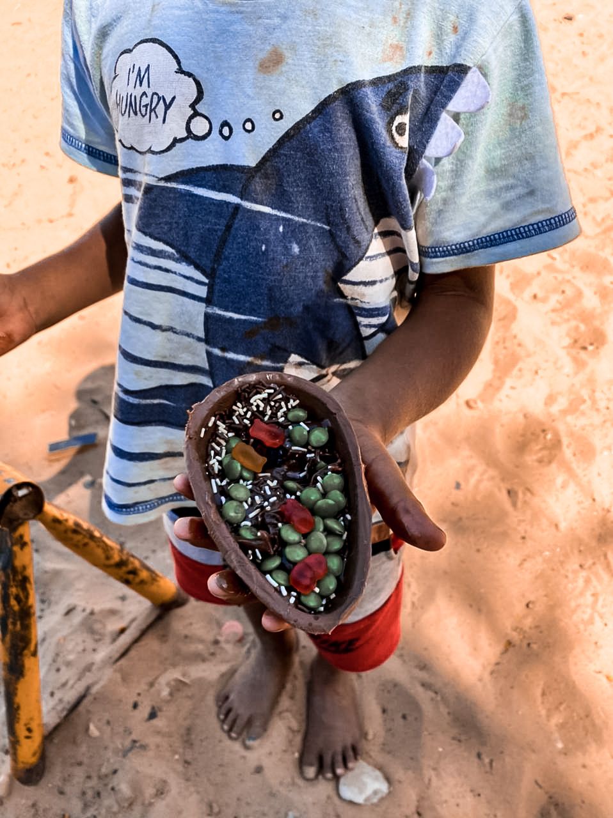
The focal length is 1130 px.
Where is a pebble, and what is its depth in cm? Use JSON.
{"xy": [363, 785], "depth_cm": 104.9}
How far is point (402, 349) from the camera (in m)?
0.78
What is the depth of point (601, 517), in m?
1.25
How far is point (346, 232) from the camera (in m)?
0.74
